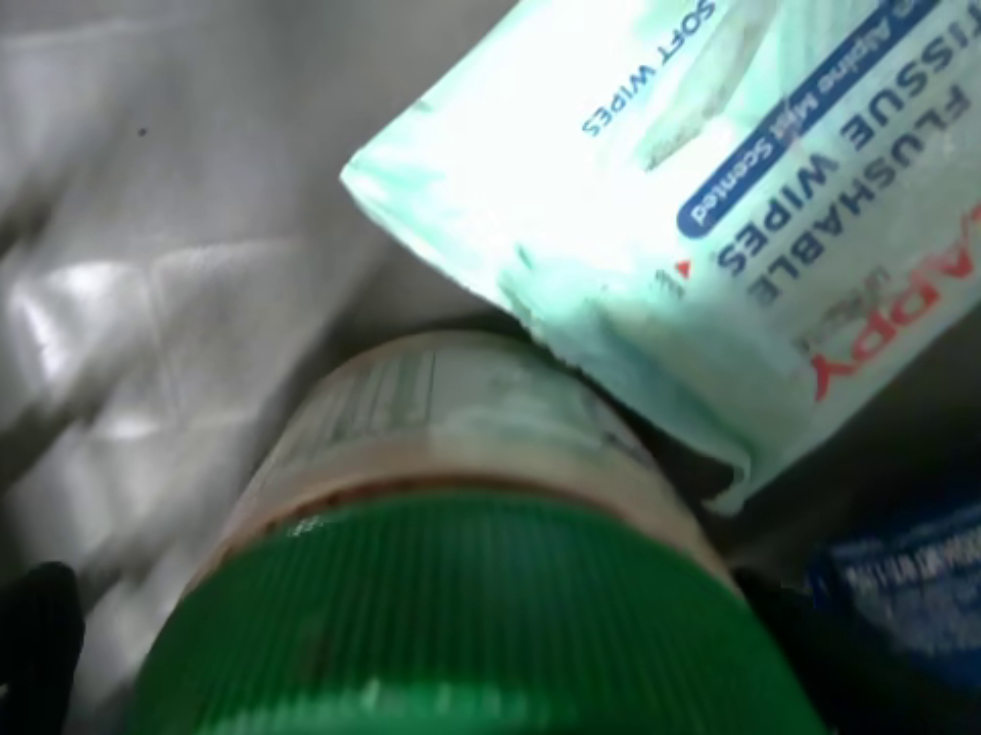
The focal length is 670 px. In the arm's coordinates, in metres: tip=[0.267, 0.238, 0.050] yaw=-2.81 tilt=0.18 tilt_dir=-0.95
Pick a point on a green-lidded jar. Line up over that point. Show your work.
Green-lidded jar: at (448, 593)
Going straight down, the gripper lands at: (397, 497)
Offset right in the picture: about 0.008 m
Offset up in the picture: about 0.028 m (measured in the arm's xy plane; from this camera angle, the point appears below the landing spot)
Picture right, in the arm's axes = (cos(yaw), sin(yaw)) = (cos(-2.81), sin(-2.81)) = (-0.946, -0.326)
Picture up, in the arm's axes = (-sin(yaw), cos(yaw)) = (0.326, -0.946)
Move = offset right * picture right + offset up * picture up = 0.008 * (-0.946, -0.326) + 0.028 * (0.326, -0.946) = (0.002, -0.029) m
Target = tip + move = (0.267, 0.238) + (0.002, -0.029) = (0.269, 0.209) m
Length of the move = sqrt(0.002^2 + (-0.029)^2) = 0.029 m
Lined up before moving (within 0.02 m)? 0.029 >= 0.02, so no
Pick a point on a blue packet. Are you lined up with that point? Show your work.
Blue packet: at (941, 582)
Going straight down, the gripper lands at: (397, 497)
Offset right in the picture: about 0.082 m
Offset up in the picture: about 0.002 m
Picture right, in the arm's axes = (cos(yaw), sin(yaw)) = (cos(-2.81), sin(-2.81)) = (-0.946, -0.326)
Picture up, in the arm's axes = (-sin(yaw), cos(yaw)) = (0.326, -0.946)
Move = offset right * picture right + offset up * picture up = 0.082 * (-0.946, -0.326) + 0.002 * (0.326, -0.946) = (-0.077, -0.029) m
Target = tip + move = (0.267, 0.238) + (-0.077, -0.029) = (0.190, 0.209) m
Length of the move = sqrt((-0.077)^2 + (-0.029)^2) = 0.082 m
Lined up (within 0.02 m)? 0.082 >= 0.02, so no
